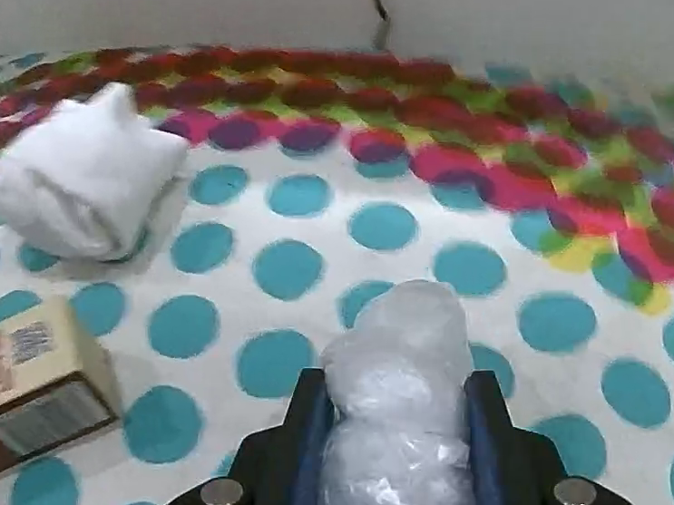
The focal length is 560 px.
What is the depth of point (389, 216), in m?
0.200
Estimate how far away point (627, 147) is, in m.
0.235
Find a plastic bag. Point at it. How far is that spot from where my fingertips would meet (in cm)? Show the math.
Where the fingertips would meet: at (401, 398), depth ≈ 12.9 cm
Plastic bag: at (396, 499), depth ≈ 9.0 cm
Ahead = object depth − fingertip depth = 9.0 − 12.9 = -3.9 cm
Right of the fingertips ≈ -0.1 cm
Down from the fingertips ≈ 0.8 cm
Straight-line distance = √(ahead² + right² + down²) = √((-3.9)² + (-0.1)² + 0.8²) = 4.0 cm
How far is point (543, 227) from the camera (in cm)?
19.7
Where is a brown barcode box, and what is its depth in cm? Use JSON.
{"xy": [34, 383], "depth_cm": 11.5}
